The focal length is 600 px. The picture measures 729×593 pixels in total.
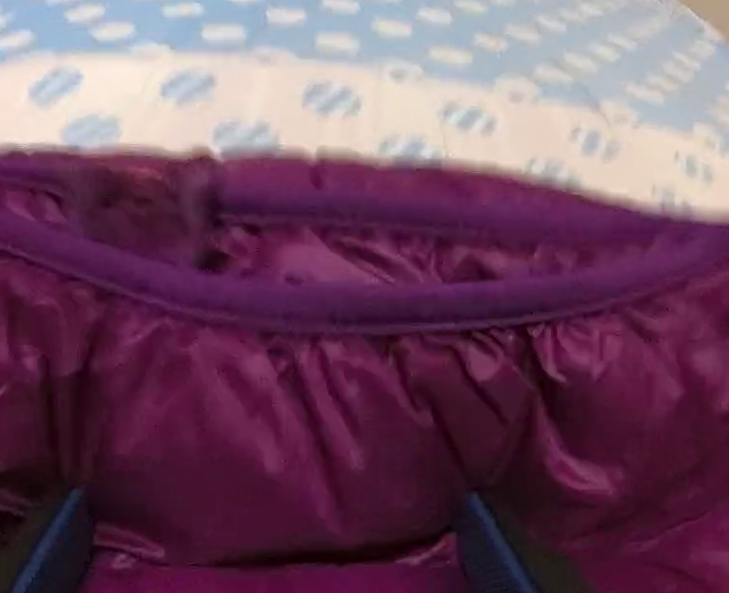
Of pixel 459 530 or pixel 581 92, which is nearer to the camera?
pixel 459 530

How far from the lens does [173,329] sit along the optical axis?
0.103 metres

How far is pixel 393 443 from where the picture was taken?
4.23 inches

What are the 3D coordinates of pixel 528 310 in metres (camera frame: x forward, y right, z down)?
(0.116, 0.033, 0.002)

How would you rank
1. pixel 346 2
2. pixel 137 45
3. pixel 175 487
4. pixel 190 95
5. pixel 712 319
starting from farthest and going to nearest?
1. pixel 346 2
2. pixel 137 45
3. pixel 190 95
4. pixel 712 319
5. pixel 175 487

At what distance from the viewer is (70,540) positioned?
8.5 centimetres

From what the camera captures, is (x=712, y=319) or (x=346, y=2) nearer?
(x=712, y=319)

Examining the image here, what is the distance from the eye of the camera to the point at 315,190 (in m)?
0.124

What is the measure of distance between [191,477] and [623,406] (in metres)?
0.087

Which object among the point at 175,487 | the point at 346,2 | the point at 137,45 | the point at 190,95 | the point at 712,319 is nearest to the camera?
the point at 175,487

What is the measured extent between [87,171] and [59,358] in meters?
0.041

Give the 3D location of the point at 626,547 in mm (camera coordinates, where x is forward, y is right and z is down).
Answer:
(119, 62, 55)

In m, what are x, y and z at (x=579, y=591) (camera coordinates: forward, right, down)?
(0.076, 0.033, 0.042)

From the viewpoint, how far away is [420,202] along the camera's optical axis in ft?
0.414

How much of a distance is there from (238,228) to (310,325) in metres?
0.026

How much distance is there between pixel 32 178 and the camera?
11.2 cm

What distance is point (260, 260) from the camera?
11.4 cm

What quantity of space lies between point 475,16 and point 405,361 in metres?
0.430

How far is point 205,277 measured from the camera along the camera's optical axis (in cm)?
10.6

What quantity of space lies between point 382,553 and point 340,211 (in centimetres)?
6.9

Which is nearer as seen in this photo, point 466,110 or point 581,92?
point 466,110

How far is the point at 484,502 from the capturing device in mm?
102

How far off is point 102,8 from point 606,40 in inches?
16.68
